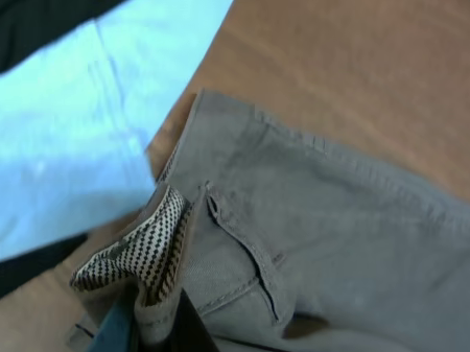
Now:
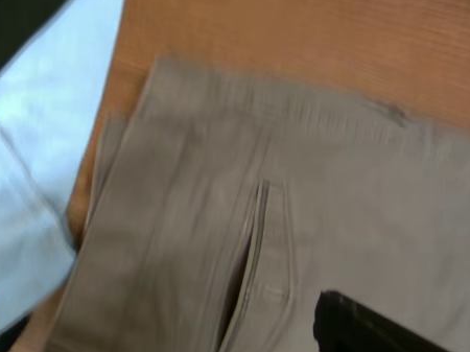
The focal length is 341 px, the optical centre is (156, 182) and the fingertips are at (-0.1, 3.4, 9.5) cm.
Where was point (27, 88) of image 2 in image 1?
[139, 27]
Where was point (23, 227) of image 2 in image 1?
[108, 147]
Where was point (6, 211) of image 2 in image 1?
[96, 129]
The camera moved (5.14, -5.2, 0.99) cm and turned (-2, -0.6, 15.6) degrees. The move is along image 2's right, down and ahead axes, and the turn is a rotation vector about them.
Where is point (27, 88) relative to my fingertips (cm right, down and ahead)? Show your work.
In image 1: (139, 27)
Lens distortion: small
Corrected for the turn = (139, 27) rotated by (2, 0.6, -15.6) degrees = (99, 23)
Parallax in x = 99 - 27 = 72 px
Pixels from centre = 99 - 156 = -57 px
Depth = (focal length × move right - pixels from centre × move ahead) / parallax = (341 × 5.14 - (-57) × 0.99) / 72 = (1752.74 - (-56.43)) / 72 = 1809.17 / 72 = 25.1 cm
Right of the camera = (x - centre x) × depth / focal length = (27 - 156) × 25.1 / 341 = -9.5 cm
Down from the camera = (y - centre y) × depth / focal length = (88 - 182) × 25.1 / 341 = -6.9 cm
From the fingertips = (right, down, depth) - fingertips = (-9.5, -6.9, 25.1) - (-0.1, 3.4, 9.5) = (-9.4, -10.3, 15.6) cm
If I closed now, would that point be between the fingertips? no
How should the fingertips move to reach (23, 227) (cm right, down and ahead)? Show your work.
In image 1: (108, 147)
Lens distortion: small
Corrected for the turn = (108, 147) rotated by (2, 0.6, -15.6) degrees = (102, 149)
Parallax in x = 102 - 23 = 79 px
Pixels from centre = 102 - 156 = -54 px
Depth = (focal length × move right - pixels from centre × move ahead) / parallax = (341 × 5.14 - (-54) × 0.99) / 79 = (1752.74 - (-53.46)) / 79 = 1806.2 / 79 = 22.9 cm
Right of the camera = (x - centre x) × depth / focal length = (23 - 156) × 22.9 / 341 = -8.9 cm
Down from the camera = (y - centre y) × depth / focal length = (227 - 182) × 22.9 / 341 = 3.0 cm
From the fingertips = (right, down, depth) - fingertips = (-8.9, 3.0, 22.9) - (-0.1, 3.4, 9.5) = (-8.8, -0.4, 13.4) cm
If I closed now, would that point be between the fingertips? no
